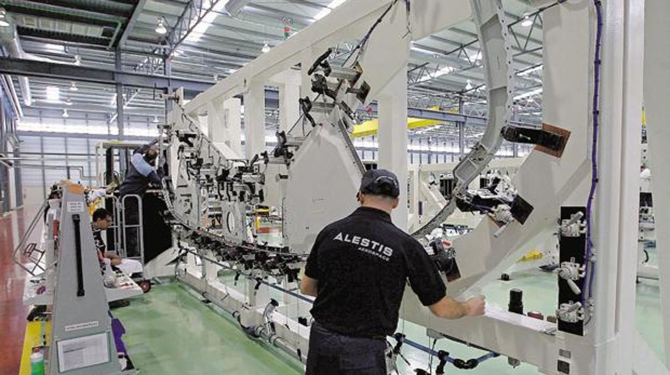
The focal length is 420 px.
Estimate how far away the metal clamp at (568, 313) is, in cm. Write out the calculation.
Endpoints: (556, 312), (584, 312)
Physical size ≈ 9.3 cm
Size in pixels = 584 - 556 = 28 px
Distance from the camera = focal length × physical size / size in pixels = 420 × 9.3 / 28 = 139.5 cm
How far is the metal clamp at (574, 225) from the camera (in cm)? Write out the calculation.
Endpoints: (559, 226), (585, 226)
Physical size ≈ 8.9 cm
Size in pixels = 585 - 559 = 26 px
Distance from the camera = focal length × physical size / size in pixels = 420 × 8.9 / 26 = 143.8 cm
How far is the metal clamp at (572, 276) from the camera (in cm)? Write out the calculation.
Endpoints: (573, 258), (573, 292)
Physical size ≈ 11.5 cm
Size in pixels = 292 - 258 = 34 px
Distance from the camera = focal length × physical size / size in pixels = 420 × 11.5 / 34 = 142.1 cm
